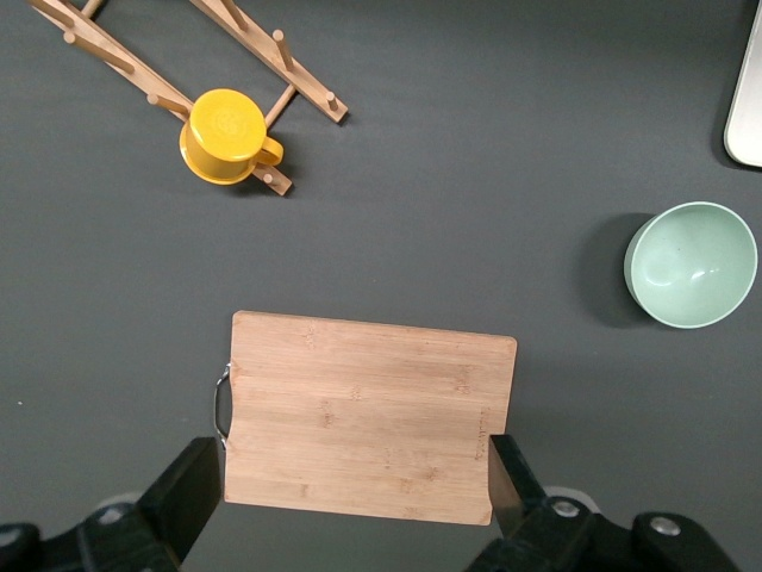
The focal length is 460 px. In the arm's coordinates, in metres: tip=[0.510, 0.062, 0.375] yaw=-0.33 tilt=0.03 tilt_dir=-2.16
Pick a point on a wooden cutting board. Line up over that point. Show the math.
Wooden cutting board: at (369, 420)
Spot straight below the gripper: (378, 307)
Gap right in the image ≈ -0.013 m
Gap up in the image ≈ -0.132 m
Image right, in the arm's axes = (cos(yaw), sin(yaw)) = (cos(-0.33), sin(-0.33)) = (0.946, -0.324)
Image up, in the arm's axes = (-sin(yaw), cos(yaw)) = (0.324, 0.946)
Move = gap right · image right + gap up · image up = -0.013 · (0.946, -0.324) + (-0.132) · (0.324, 0.946) = (-0.055, -0.121) m
Goal = tip + move = (0.510, 0.062) + (-0.055, -0.121) = (0.455, -0.059) m
Distance to move = √((-0.055)² + (-0.121)²) = 0.133 m
Lined up already (within 0.02 m)? 0.133 ≥ 0.02, so no
